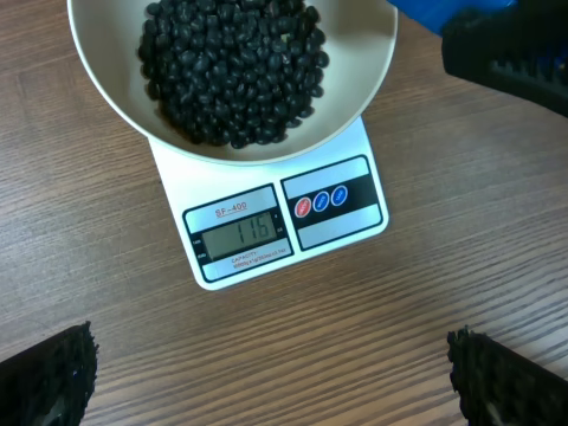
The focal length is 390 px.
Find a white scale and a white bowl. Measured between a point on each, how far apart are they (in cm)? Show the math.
White scale: pixel (264, 217), depth ≈ 28.0 cm
White bowl: pixel (359, 21), depth ≈ 23.5 cm
Gap across the image ≈ 13.5 cm
Depth gap = 28.0 − 23.5 = 4.5 cm
Total distance = √(gap across the image² + depth gap²) = √(13.5² + 4.5²) = 14.2 cm
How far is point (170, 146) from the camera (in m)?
0.189
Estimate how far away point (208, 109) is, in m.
0.239
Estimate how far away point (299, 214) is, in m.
0.284
